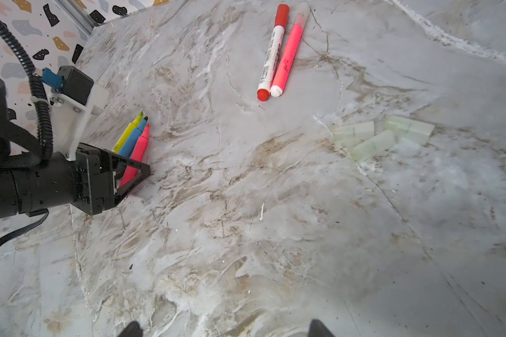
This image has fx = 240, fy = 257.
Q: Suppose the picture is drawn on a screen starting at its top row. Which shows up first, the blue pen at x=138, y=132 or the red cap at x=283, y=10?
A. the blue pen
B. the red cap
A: B
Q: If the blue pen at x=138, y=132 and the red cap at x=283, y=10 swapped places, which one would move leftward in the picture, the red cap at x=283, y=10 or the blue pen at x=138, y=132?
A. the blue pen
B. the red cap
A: B
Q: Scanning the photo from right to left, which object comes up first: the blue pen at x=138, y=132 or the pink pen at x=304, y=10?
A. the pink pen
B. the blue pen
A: A
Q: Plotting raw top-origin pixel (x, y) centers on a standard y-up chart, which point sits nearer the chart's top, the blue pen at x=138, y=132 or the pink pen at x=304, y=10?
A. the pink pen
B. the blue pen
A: B
